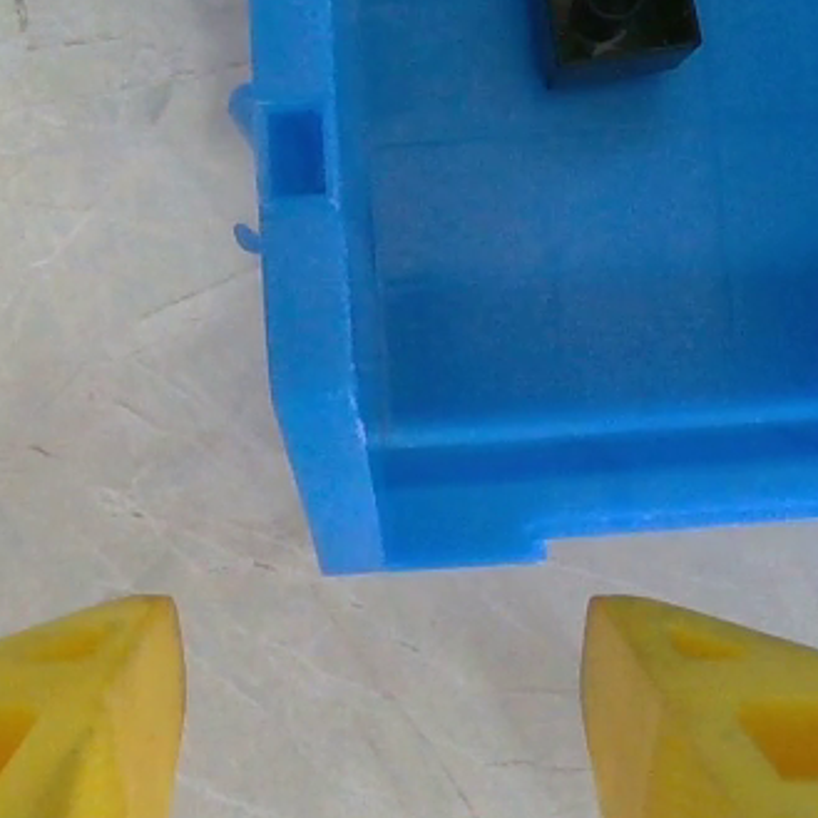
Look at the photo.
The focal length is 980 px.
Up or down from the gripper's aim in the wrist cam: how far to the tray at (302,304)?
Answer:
Up 1.3 cm
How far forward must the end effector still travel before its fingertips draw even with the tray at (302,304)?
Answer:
4.6 cm
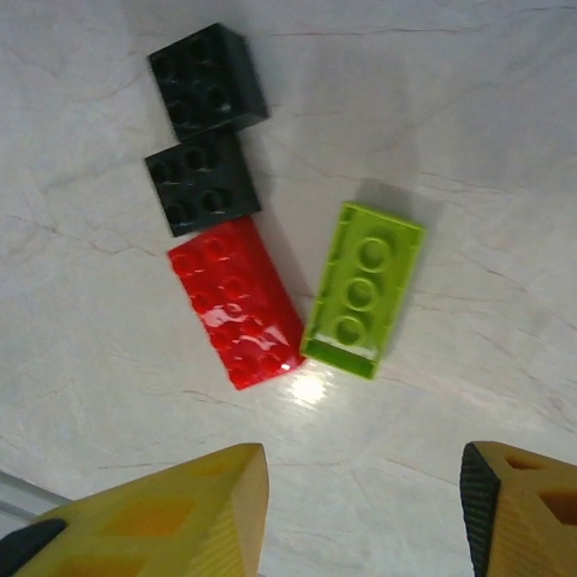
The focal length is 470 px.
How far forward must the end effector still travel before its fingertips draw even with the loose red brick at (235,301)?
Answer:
9.3 cm
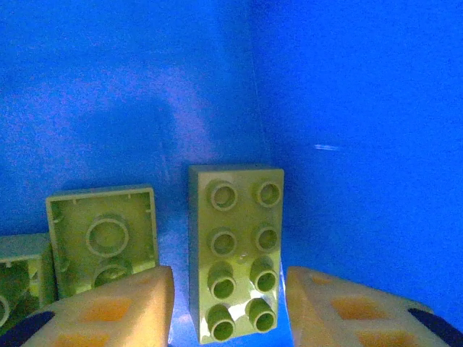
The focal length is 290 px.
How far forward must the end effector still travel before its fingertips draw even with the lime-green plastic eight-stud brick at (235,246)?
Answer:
0.9 cm
